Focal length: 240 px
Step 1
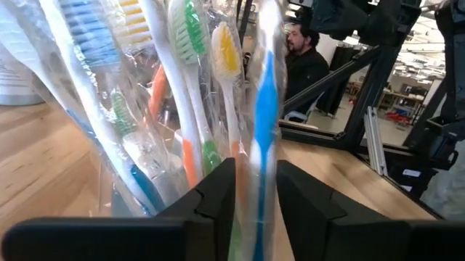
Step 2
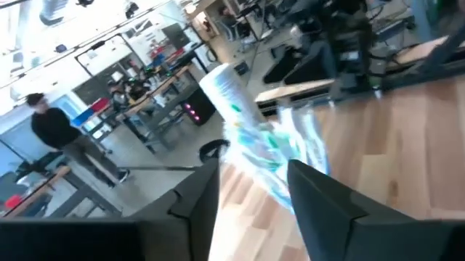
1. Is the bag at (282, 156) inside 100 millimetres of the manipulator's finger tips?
No
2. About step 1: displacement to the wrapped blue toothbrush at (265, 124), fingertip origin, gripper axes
Right: 3 millimetres, up: 26 millimetres, back: 7 millimetres
